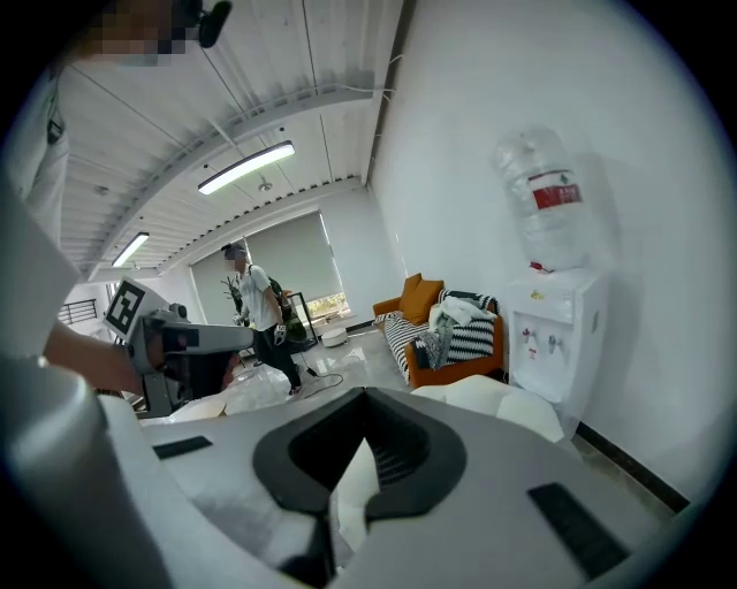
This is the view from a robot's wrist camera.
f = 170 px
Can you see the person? yes
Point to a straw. I can't tell, because I don't see any straw.
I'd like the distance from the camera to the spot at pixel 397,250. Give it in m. 2.70m.
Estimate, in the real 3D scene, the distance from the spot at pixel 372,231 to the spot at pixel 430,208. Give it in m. Looks like 1.78m.
